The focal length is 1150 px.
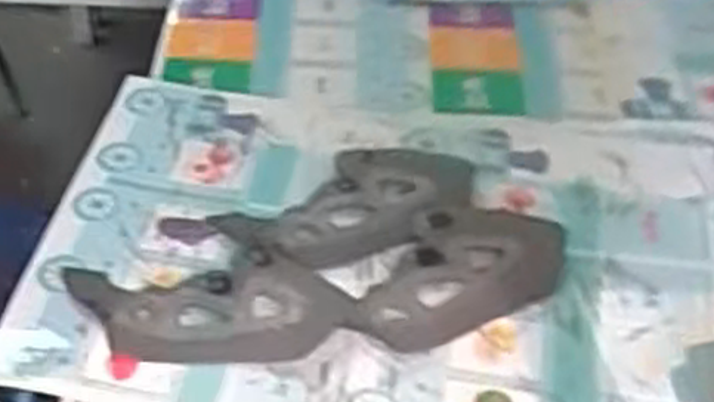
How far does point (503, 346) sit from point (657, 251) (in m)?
0.171

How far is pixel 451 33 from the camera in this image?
1.214 metres

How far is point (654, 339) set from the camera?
2.945ft

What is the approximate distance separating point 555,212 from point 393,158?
14.8 centimetres

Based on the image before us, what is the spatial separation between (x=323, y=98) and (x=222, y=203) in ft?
0.673

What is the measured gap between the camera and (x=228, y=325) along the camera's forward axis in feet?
2.887

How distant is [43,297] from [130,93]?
27.4cm

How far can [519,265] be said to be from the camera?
95.1 centimetres

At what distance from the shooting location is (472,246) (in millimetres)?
960

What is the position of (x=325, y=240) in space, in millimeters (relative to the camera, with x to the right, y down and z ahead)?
(-26, 33, 961)

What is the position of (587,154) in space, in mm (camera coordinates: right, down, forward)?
(206, -41, 1073)

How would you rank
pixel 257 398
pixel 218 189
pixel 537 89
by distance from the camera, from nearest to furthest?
pixel 257 398 < pixel 218 189 < pixel 537 89

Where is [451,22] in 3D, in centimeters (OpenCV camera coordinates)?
(9.7, -18.5, 124.3)

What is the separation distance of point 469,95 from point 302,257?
27.9 cm

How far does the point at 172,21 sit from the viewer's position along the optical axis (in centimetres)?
132.3

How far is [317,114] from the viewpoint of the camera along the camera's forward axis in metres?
1.113

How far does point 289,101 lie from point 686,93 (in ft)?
1.254

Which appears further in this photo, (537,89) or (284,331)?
(537,89)

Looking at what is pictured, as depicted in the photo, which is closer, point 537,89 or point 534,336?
point 534,336

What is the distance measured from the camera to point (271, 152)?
105.0 centimetres

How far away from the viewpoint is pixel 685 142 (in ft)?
3.593

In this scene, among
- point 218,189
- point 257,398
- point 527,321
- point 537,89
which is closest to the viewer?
point 257,398
